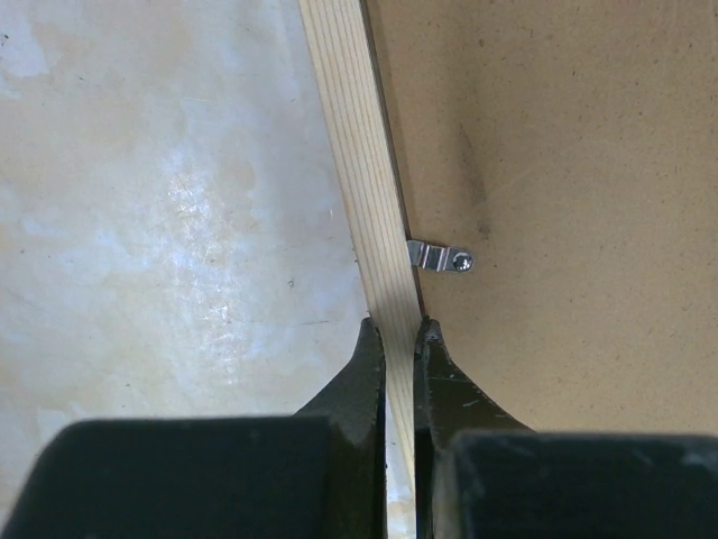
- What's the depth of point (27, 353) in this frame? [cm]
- Approximately 18 centimetres.
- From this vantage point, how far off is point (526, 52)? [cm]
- Approximately 13 centimetres.
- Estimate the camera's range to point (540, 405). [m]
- Approximately 0.17 metres.
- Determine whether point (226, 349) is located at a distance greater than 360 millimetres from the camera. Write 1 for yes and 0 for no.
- 0
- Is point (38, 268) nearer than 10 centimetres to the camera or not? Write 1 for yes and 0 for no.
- 0
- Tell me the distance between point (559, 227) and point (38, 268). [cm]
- Approximately 17 centimetres.
